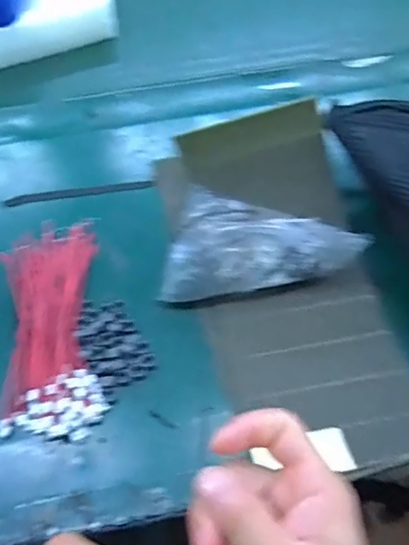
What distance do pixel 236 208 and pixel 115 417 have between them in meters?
0.178

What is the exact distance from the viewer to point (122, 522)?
32.1cm

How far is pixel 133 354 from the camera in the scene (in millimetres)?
375

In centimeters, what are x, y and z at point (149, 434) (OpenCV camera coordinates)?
(-3.9, 11.2, 35.4)

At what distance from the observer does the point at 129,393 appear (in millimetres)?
364

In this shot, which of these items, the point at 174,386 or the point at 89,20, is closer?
the point at 174,386

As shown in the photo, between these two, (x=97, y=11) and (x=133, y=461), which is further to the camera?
(x=97, y=11)

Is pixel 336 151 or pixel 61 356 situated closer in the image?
pixel 61 356

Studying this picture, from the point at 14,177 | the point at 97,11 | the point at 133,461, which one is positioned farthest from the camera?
the point at 97,11

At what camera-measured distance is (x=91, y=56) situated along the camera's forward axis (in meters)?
0.562

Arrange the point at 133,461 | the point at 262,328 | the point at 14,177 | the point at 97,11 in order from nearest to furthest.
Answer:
1. the point at 133,461
2. the point at 262,328
3. the point at 14,177
4. the point at 97,11

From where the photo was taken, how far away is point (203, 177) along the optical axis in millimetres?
445

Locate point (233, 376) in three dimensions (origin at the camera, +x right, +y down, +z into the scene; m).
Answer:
(0.020, 0.076, 0.375)

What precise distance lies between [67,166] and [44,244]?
0.093 meters

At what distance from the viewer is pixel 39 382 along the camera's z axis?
1.172ft

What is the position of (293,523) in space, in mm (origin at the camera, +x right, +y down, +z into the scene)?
(40, 114, 238)

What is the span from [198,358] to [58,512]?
13.8cm

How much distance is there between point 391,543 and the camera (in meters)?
0.886

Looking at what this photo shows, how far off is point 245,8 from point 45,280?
0.441 m

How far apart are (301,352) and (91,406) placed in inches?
6.18

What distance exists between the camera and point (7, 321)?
38.6 centimetres

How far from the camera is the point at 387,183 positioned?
40.6cm
